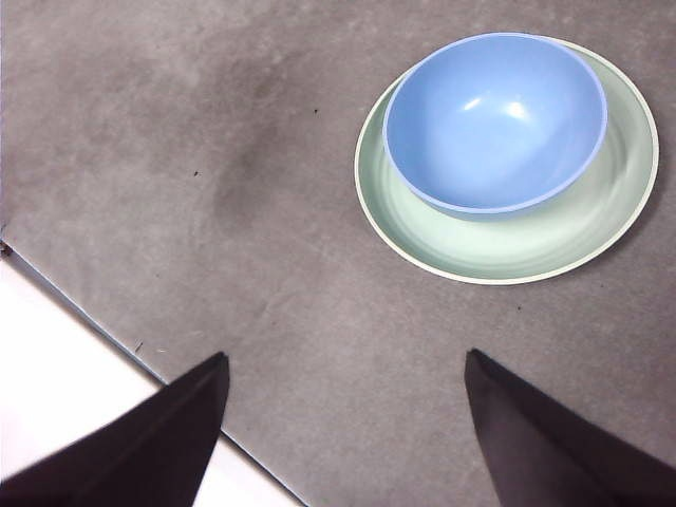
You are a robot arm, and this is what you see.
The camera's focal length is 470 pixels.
tool-frame up/down offset to the blue bowl at (x=496, y=121) ... up by 3.2 cm
the blue bowl at (x=496, y=121) lateral offset from jaws ... right by 11.6 cm
remaining fingertip advance to the blue bowl at (x=496, y=121) ... 27.8 cm
the green plate at (x=539, y=245) sideways distance from gripper ... right by 13.1 cm
the green plate at (x=539, y=245) along-axis offset from the fingertips ... 20.0 cm
